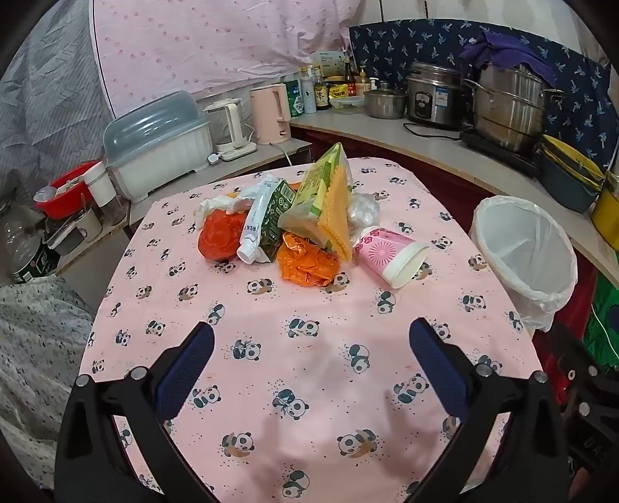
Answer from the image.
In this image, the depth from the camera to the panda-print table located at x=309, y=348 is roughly 246 mm.
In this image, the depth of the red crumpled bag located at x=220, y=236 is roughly 305 mm.
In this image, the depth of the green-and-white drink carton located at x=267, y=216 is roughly 335 mm.
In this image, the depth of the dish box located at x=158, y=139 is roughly 592 mm.
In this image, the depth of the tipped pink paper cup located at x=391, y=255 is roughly 277 mm.
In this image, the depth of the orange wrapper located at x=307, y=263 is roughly 312 mm.
